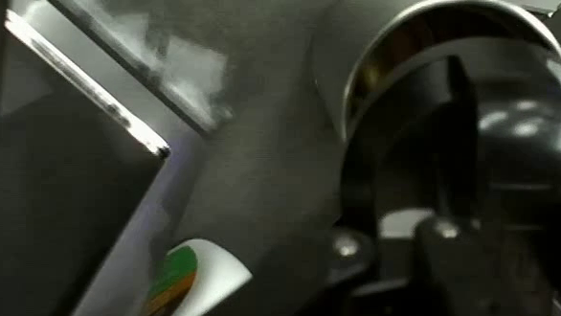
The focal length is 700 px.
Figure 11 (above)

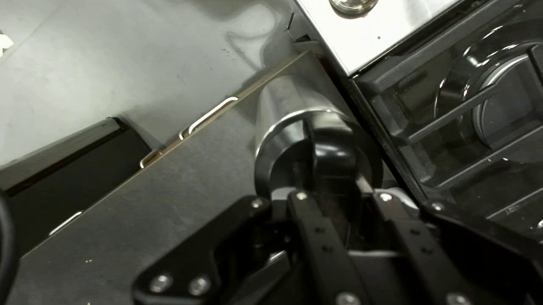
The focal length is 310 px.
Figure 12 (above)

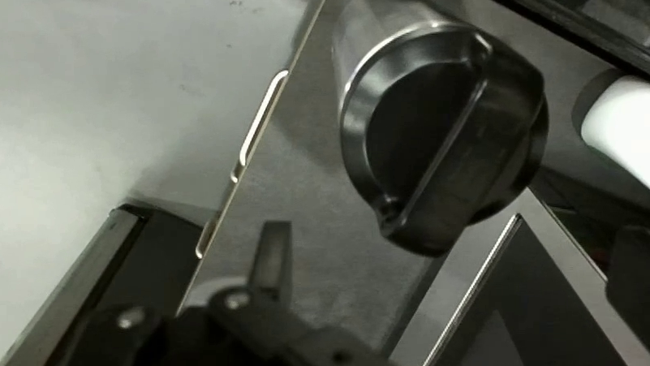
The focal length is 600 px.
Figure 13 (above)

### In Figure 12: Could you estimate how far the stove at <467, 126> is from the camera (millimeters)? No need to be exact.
Approx. 342 mm.

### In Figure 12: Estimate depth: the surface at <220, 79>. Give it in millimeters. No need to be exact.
Approx. 1256 mm.

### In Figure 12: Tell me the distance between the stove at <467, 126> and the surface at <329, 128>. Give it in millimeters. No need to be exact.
Approx. 261 mm.

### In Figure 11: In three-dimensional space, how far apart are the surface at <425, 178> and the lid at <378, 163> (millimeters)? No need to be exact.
Approx. 12 mm.

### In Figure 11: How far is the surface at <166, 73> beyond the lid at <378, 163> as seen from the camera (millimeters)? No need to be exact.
Approx. 241 mm.

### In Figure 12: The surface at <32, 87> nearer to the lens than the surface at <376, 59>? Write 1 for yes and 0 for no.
0

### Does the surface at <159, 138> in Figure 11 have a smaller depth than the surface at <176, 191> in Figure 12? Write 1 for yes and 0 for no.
1

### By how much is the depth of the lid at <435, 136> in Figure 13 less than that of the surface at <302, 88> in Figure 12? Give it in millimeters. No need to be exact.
55 mm.

